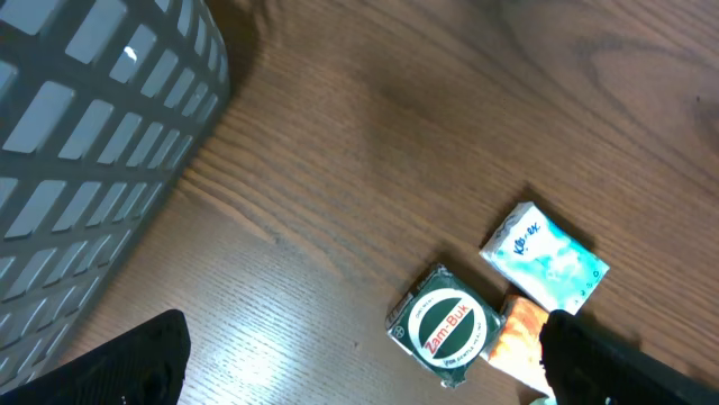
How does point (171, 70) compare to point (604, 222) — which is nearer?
point (171, 70)

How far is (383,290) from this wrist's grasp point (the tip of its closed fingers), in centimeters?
19.7

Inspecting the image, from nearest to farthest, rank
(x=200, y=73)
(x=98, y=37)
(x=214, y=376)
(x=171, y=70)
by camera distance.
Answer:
(x=98, y=37) < (x=171, y=70) < (x=200, y=73) < (x=214, y=376)

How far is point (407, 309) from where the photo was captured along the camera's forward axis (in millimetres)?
266

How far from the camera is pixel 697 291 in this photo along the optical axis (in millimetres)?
291

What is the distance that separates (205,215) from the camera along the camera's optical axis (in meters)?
0.288

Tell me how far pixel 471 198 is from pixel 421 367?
139 millimetres

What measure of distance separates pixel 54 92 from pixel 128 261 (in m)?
0.193

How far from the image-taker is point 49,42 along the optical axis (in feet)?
0.383

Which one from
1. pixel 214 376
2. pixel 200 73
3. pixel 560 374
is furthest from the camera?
pixel 214 376

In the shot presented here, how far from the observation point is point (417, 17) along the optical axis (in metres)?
0.293

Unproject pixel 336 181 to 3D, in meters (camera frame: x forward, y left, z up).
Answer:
(0.290, 0.020, 0.017)

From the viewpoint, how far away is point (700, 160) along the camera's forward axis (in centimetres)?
29.3

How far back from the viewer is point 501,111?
0.292m

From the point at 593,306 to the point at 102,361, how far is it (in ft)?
1.072

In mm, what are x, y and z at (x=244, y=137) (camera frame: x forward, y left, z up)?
(289, 94, 52)

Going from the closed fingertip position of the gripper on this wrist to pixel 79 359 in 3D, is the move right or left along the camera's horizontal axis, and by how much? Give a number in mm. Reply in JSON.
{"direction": "left", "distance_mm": 54}

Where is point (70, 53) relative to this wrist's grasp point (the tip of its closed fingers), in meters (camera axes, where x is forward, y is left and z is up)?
(0.031, 0.101, 0.086)

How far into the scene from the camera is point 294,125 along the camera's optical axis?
0.952ft

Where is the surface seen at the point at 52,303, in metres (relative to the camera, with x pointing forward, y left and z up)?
(0.217, 0.186, -0.060)

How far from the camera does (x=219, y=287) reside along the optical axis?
0.287m

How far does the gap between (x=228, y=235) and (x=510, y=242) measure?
8.43 inches

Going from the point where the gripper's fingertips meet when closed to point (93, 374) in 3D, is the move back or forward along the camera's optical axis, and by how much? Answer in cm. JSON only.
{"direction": "back", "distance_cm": 2.8}

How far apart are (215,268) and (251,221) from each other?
0.047 meters

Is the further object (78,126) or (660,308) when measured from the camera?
(660,308)

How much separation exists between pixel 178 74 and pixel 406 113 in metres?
0.165

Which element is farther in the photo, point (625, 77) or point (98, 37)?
point (625, 77)
